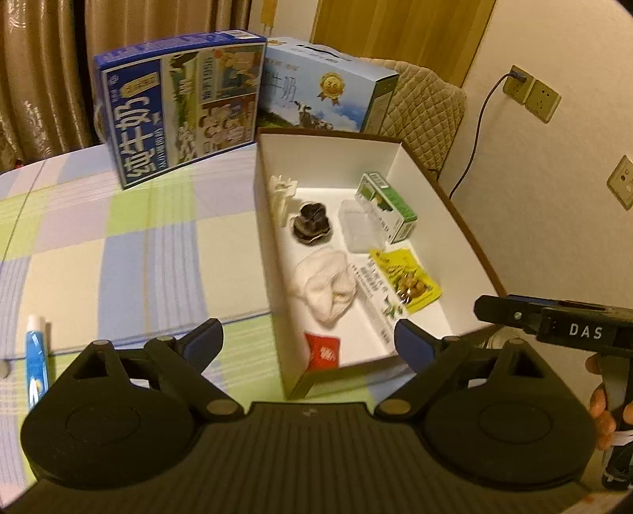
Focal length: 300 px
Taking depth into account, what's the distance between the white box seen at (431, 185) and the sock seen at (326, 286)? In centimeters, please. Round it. 23 cm
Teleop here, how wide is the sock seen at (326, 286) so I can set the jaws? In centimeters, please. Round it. 7 cm
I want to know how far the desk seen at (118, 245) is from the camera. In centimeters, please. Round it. 36 cm
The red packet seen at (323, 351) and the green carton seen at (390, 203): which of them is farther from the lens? the green carton
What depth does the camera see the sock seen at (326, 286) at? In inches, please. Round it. 13 in
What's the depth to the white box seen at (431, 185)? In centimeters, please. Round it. 40 cm
